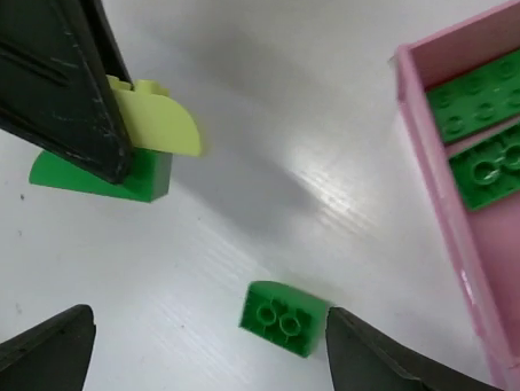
Horizontally, is the pink container at x=509, y=248 to the left or right of the gripper in the frame?
=> right
Work out the camera-relative left/right, up/down and forward/back move that takes the pink container at x=509, y=248 to the spot where the dark green lego at x=282, y=314 is. (Unit: cm) Use signs: + is right and up and forward.
=> -12.5, -3.8, +1.4
